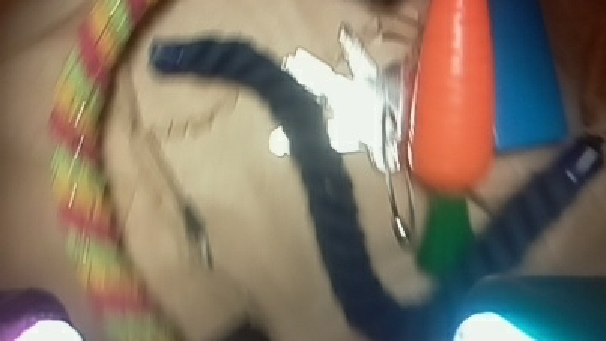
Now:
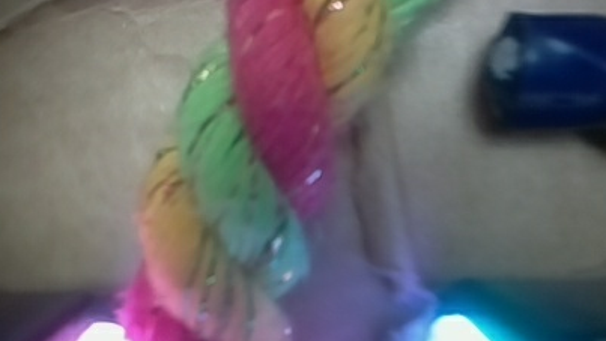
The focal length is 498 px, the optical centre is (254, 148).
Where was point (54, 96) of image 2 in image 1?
[18, 74]
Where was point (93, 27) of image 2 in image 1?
[29, 50]
